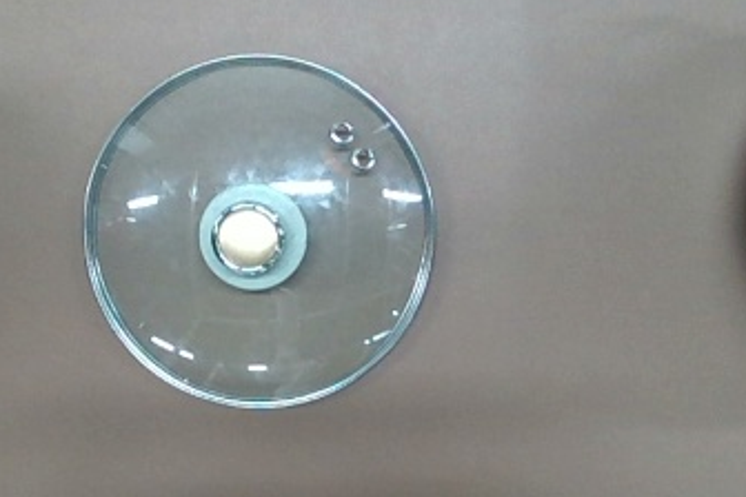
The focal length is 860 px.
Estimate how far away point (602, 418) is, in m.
0.585
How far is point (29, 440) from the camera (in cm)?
62.5
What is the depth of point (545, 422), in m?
0.589
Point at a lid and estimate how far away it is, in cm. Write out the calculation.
Pixel: (216, 331)
Edges: (260, 56), (260, 409)
Size in pixels = 409 - 56 = 353 px
Actual size ≈ 24.2 cm
Depth = focal length × actual size / size in pixels = 860 × 24.2 / 353 = 59.0 cm
